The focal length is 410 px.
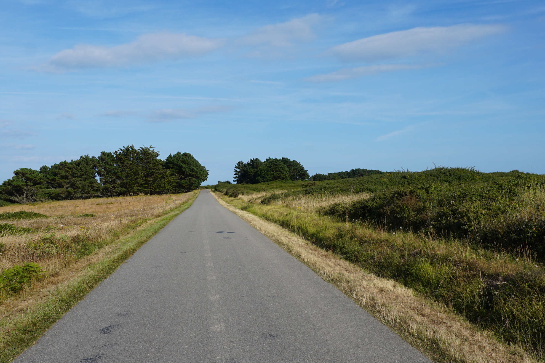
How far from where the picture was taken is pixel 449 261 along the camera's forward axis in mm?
9295

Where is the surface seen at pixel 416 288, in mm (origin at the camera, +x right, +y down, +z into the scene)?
(2971, 2263, 8852)

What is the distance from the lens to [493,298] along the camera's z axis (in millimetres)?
7184

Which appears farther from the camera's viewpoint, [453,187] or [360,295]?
[453,187]

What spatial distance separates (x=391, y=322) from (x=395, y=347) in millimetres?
1070

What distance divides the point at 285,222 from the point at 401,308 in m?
15.7

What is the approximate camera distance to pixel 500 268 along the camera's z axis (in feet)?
27.3

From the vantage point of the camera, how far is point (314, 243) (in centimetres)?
1596

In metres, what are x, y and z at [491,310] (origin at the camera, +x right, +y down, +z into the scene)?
(3.56, 2.12, 7.04)

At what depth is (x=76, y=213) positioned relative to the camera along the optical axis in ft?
117

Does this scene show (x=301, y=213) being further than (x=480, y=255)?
Yes

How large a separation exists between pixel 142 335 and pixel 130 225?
16.3 metres

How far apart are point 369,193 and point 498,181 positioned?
11063mm

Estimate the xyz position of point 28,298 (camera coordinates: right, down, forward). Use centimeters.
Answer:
(-480, 230, 765)

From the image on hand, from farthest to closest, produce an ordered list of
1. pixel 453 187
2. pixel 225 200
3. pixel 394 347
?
pixel 225 200 > pixel 453 187 > pixel 394 347

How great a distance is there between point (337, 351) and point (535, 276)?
14.0 ft

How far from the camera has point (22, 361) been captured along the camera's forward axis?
472cm

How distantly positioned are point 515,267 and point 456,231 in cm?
434

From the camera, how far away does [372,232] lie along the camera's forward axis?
47.8 ft

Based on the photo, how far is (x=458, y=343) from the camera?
18.5 ft

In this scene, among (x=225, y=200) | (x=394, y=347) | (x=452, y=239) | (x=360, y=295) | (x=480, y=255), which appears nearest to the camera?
(x=394, y=347)

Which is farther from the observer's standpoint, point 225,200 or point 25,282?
point 225,200

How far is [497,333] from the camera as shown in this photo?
6309 millimetres
